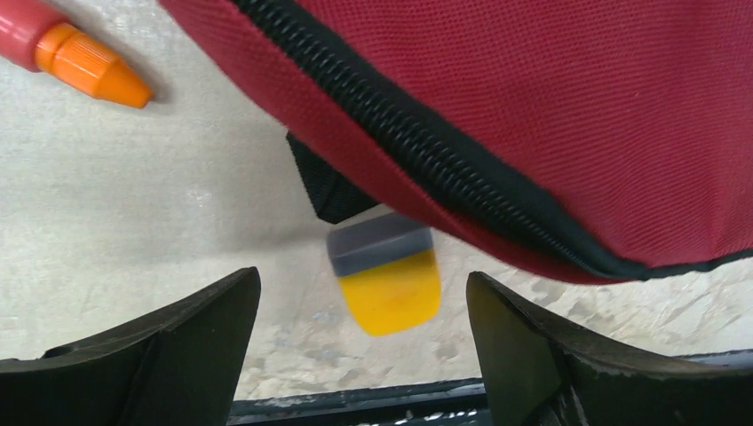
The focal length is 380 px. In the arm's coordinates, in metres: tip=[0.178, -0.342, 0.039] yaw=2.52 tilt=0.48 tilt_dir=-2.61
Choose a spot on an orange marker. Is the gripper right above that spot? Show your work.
Orange marker: pixel (45, 46)
Spot straight below the gripper: (358, 265)
Offset right in the picture ≈ -0.090 m
Offset up in the picture ≈ 0.082 m
Picture right, in the arm's axes = (cos(yaw), sin(yaw)) = (cos(2.52), sin(2.52)) = (-0.813, 0.582)
Picture up, in the arm's axes = (-sin(yaw), cos(yaw)) = (-0.582, -0.813)
Move = offset right × picture right + offset up × picture up = -0.090 × (-0.813, 0.582) + 0.082 × (-0.582, -0.813) = (0.025, -0.119) m
Target = tip + move = (0.178, -0.342) + (0.025, -0.119) = (0.203, -0.461) m
Length of the move = √(0.025² + (-0.119)²) = 0.122 m
Lined up (within 0.02 m)? 0.122 ≥ 0.02, so no
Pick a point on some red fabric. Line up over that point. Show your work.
Red fabric: pixel (597, 89)
Spot straight below the gripper: (358, 265)
Offset right in the picture ≈ 0.046 m
Offset up in the picture ≈ 0.073 m
Picture right, in the arm's axes = (cos(yaw), sin(yaw)) = (cos(2.52), sin(2.52)) = (-0.813, 0.582)
Picture up, in the arm's axes = (-sin(yaw), cos(yaw)) = (-0.582, -0.813)
Move = offset right × picture right + offset up × picture up = 0.046 × (-0.813, 0.582) + 0.073 × (-0.582, -0.813) = (-0.080, -0.033) m
Target = tip + move = (0.178, -0.342) + (-0.080, -0.033) = (0.098, -0.375) m
Length of the move = √((-0.080)² + (-0.033)²) = 0.087 m
Lined up before the move (within 0.02 m)? 0.087 ≥ 0.02, so no
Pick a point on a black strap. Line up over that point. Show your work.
Black strap: pixel (338, 199)
Spot straight below the gripper: (358, 265)
Offset right in the picture ≈ -0.005 m
Offset up in the picture ≈ 0.023 m
Picture right, in the arm's axes = (cos(yaw), sin(yaw)) = (cos(2.52), sin(2.52)) = (-0.813, 0.582)
Picture up, in the arm's axes = (-sin(yaw), cos(yaw)) = (-0.582, -0.813)
Move = offset right × picture right + offset up × picture up = -0.005 × (-0.813, 0.582) + 0.023 × (-0.582, -0.813) = (-0.009, -0.022) m
Target = tip + move = (0.178, -0.342) + (-0.009, -0.022) = (0.169, -0.364) m
Length of the move = √((-0.009)² + (-0.022)²) = 0.024 m
Lined up before the move (within 0.02 m)? 0.024 ≥ 0.02, so no
